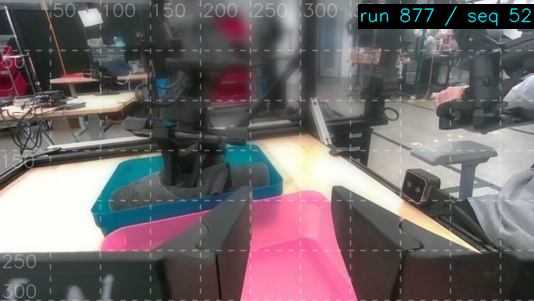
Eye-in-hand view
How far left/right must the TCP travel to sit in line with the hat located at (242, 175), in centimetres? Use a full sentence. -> Compared with the fingertips, the hat located at (242, 175) sits off to the side by 5.5 centimeters left.
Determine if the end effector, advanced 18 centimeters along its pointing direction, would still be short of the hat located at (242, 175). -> Yes
